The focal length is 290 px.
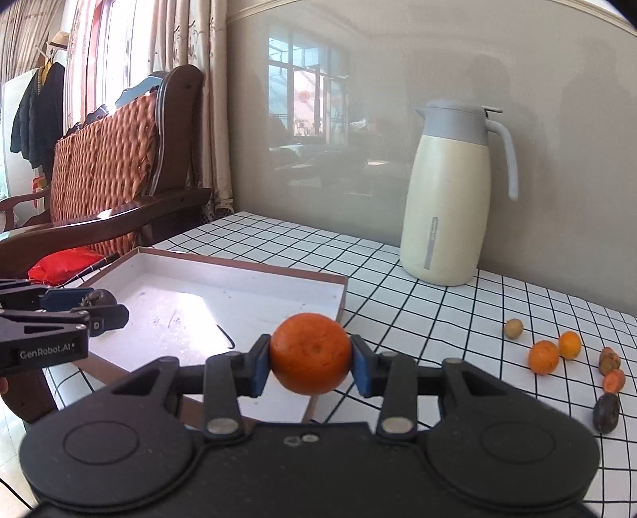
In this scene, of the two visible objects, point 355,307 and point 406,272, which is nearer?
point 355,307

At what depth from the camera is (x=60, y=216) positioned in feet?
3.800

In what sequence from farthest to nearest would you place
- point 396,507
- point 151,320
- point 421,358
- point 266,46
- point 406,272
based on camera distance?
point 266,46
point 406,272
point 151,320
point 421,358
point 396,507

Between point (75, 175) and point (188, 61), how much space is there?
84.5 cm

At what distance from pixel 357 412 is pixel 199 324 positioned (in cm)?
20.3

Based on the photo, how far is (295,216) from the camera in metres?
0.690

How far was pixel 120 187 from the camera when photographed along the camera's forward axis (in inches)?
26.60

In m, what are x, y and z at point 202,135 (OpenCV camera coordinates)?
(-0.281, -0.347, 0.676)

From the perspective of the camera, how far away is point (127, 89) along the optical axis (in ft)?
2.398

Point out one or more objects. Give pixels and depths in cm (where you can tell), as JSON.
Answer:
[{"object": "dark fruit", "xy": [606, 412]}, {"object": "checked tablecloth", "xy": [398, 279], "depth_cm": 43.8}, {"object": "orange", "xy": [311, 353], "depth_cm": 11.6}, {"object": "kumquat", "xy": [569, 344]}, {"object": "wooden chair", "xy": [119, 167], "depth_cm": 68.4}, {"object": "cream thermos jug", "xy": [447, 195], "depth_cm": 36.3}]

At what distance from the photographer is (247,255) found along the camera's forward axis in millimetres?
502

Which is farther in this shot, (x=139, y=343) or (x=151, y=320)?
(x=151, y=320)

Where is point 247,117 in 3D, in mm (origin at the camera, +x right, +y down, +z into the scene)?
(-161, -380, 662)

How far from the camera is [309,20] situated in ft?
1.553

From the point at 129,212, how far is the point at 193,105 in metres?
0.324

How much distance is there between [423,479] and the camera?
0.040 meters

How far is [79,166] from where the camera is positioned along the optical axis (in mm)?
941

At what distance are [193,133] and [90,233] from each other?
376mm
